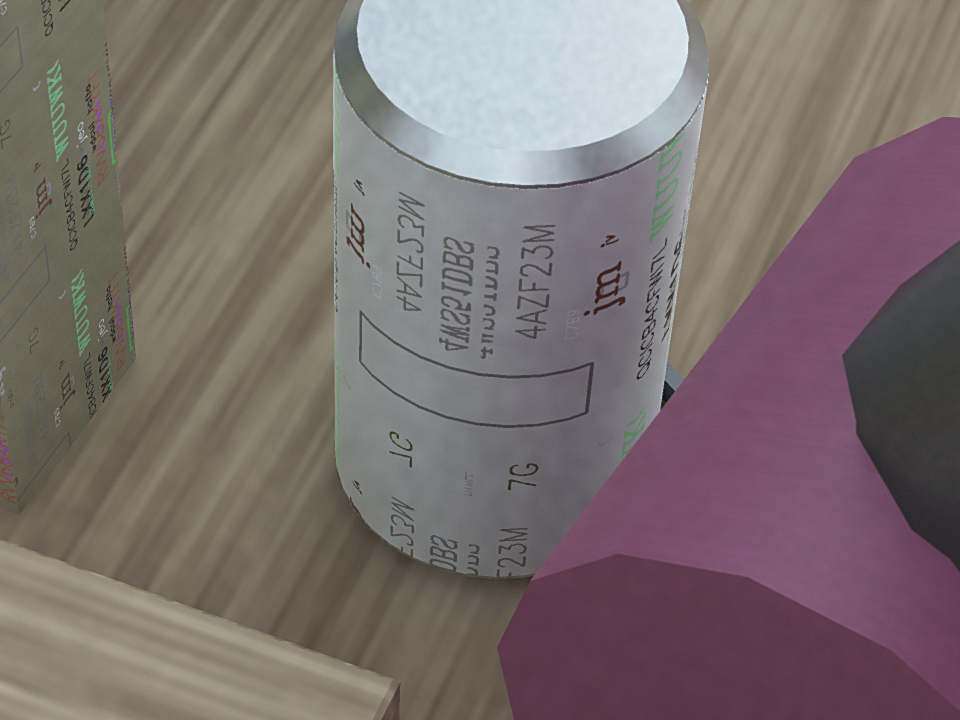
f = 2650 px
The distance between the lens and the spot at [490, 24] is 0.464 m.
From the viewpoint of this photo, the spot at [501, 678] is 0.521 m away.
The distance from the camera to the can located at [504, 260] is 0.459 m.
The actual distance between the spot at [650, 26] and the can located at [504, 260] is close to 0.049 m.
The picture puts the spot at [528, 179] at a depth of 0.445 m.
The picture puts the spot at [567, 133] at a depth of 0.447 m.
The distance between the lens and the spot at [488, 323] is 0.472 m.
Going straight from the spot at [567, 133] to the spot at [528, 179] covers 0.011 m.
